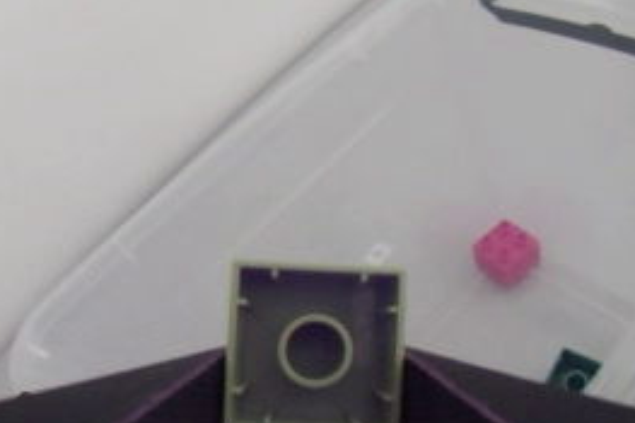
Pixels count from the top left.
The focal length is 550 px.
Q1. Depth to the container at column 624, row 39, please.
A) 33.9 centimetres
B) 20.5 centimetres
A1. B)

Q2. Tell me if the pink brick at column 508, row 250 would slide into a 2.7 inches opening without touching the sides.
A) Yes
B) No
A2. A)

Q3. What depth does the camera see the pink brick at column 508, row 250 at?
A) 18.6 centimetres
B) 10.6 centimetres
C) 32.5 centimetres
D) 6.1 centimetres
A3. C)

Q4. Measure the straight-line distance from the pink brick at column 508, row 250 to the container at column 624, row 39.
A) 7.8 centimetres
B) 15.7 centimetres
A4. B)

